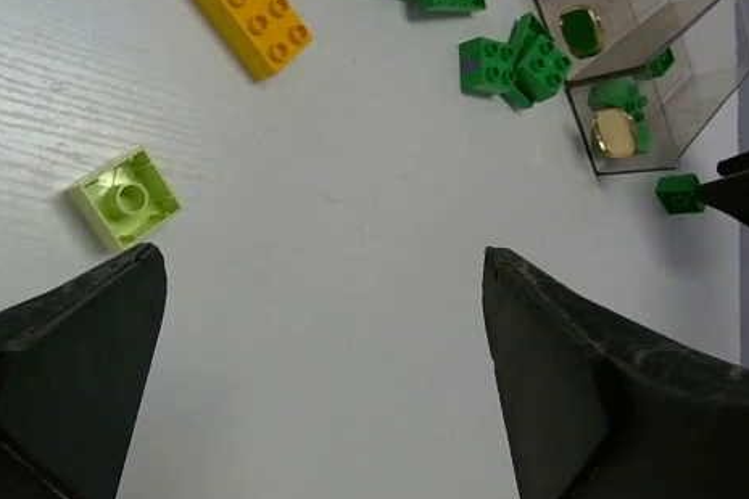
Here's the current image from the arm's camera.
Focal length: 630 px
Which side edge of the image does the small square lime brick near (128, 197) fail to be nearer to than the orange brick near (247, 5), left or right? right
To tap the orange brick near (247, 5) on the edge nearest to the gripper, which edge should the gripper aim for, left or right as seen by the camera? right
Which side edge of the image, right or left, would the small square lime brick near (128, 197) reach first if pushed sideways along the shortest route out? left
